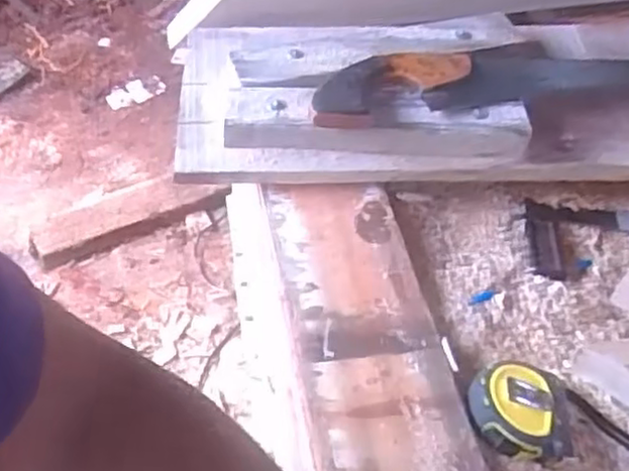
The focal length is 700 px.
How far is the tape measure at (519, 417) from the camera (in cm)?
52.4
